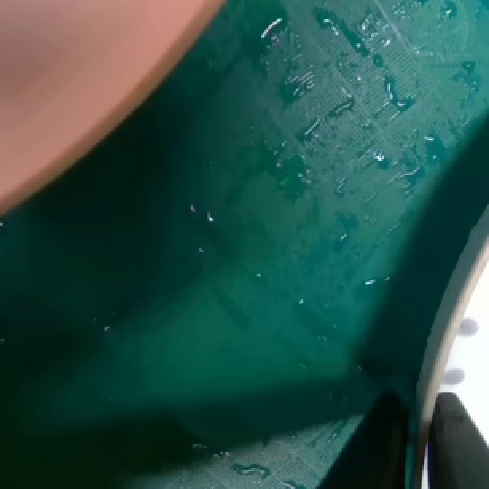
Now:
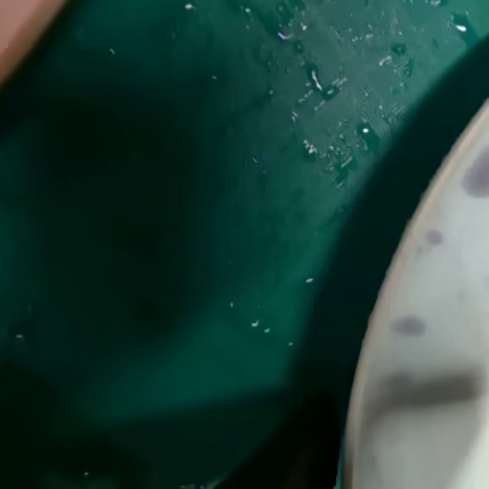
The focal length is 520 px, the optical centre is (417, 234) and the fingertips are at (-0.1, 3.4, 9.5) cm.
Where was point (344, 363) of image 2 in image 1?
[405, 363]
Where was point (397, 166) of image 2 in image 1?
[461, 176]
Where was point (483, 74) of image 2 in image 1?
out of view
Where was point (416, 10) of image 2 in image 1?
[486, 29]
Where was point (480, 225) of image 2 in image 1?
out of view
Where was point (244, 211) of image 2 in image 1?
[320, 214]
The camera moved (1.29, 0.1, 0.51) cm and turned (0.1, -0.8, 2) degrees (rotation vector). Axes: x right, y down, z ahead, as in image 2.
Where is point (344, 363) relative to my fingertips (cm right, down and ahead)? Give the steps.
Match in image 1: (405, 363)
Lens distortion: small
With the camera's turn undone = (405, 363) rotated by (-0.1, 0.8, -2) degrees = (417, 364)
Disparity in x = 417 - 344 = 73 px
Pixels from centre = 417 - 417 = 0 px
Depth = (focal length * move right - pixels from centre * move ahead) / disparity = (520 * 1.29 - 0 * 0.51) / 73 = (670.8 - 0) / 73 = 670.8 / 73 = 9.2 cm
Right of the camera = (x - centre x) * depth / focal length = (344 - 417) * 9.2 / 520 = -1.3 cm
Down from the camera = (y - centre y) * depth / focal length = (363 - 234) * 9.2 / 520 = 2.3 cm
Offset = (right, down, depth) - fingertips = (-1.3, 2.3, 9.2) - (-0.1, 3.4, 9.5) = (-1.2, -1.1, -0.3) cm
Between the fingers? maybe
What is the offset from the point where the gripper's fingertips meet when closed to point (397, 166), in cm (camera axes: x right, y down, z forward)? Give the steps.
Match in image 1: (461, 176)
Lens distortion: small
With the camera's turn undone = (461, 176) rotated by (-0.1, 0.8, -2) degrees = (466, 175)
Disparity in x = 466 - 397 = 69 px
Pixels from centre = 466 - 417 = 49 px
Depth = (focal length * move right - pixels from centre * move ahead) / disparity = (520 * 1.29 - 49 * 0.51) / 69 = (670.8 - 24.99) / 69 = 645.81 / 69 = 9.4 cm
Right of the camera = (x - centre x) * depth / focal length = (397 - 417) * 9.4 / 520 = -0.4 cm
Down from the camera = (y - centre y) * depth / focal length = (166 - 234) * 9.4 / 520 = -1.2 cm
Offset = (right, down, depth) - fingertips = (-0.4, -1.2, 9.4) - (-0.1, 3.4, 9.5) = (-0.3, -4.6, -0.1) cm
Between the fingers? no
